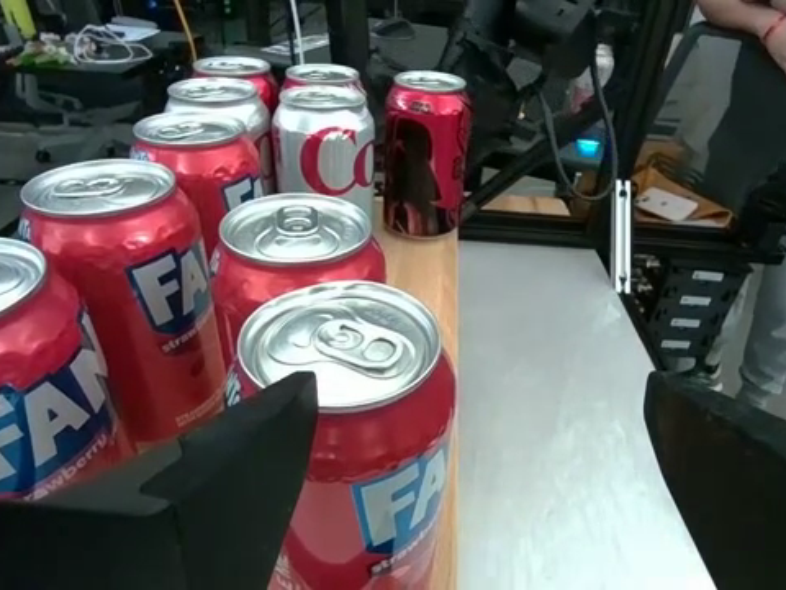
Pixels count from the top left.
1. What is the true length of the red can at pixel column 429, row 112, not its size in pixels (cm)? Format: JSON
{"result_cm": 12.4}
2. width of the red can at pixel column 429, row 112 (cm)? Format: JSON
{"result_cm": 6.1}
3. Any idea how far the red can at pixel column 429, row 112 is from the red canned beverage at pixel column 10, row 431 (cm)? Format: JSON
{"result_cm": 31.1}
